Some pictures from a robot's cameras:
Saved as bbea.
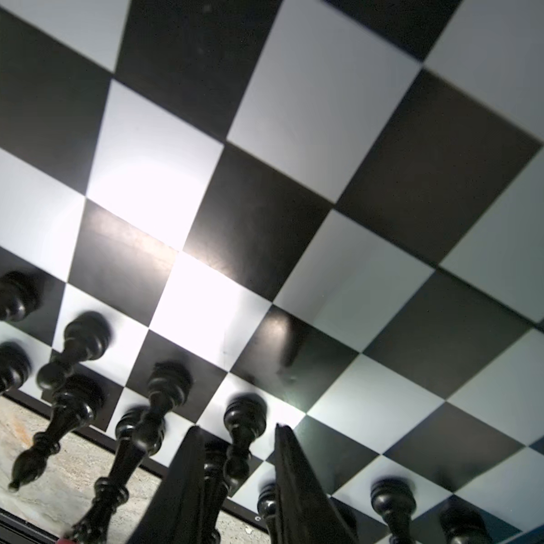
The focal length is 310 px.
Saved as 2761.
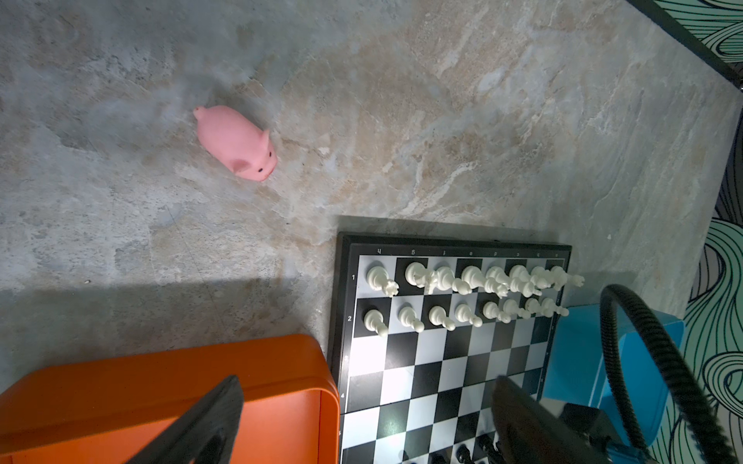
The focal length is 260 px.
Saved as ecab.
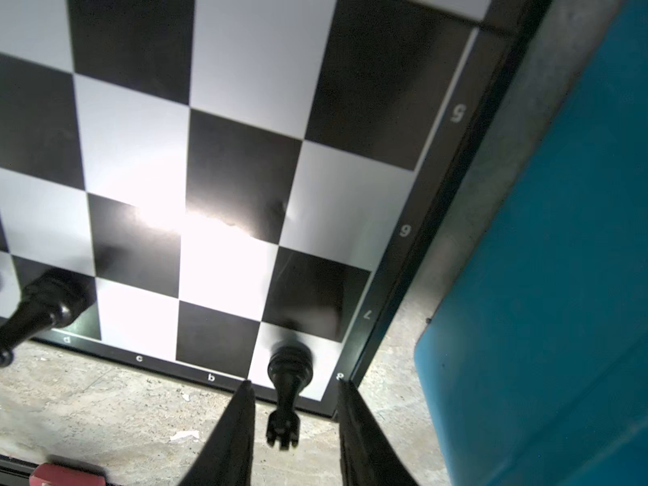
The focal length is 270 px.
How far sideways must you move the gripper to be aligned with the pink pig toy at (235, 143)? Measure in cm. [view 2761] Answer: 7 centimeters to the left
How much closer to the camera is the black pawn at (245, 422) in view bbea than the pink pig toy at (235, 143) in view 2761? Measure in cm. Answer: 4 centimeters
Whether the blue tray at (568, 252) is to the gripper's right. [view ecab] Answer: yes
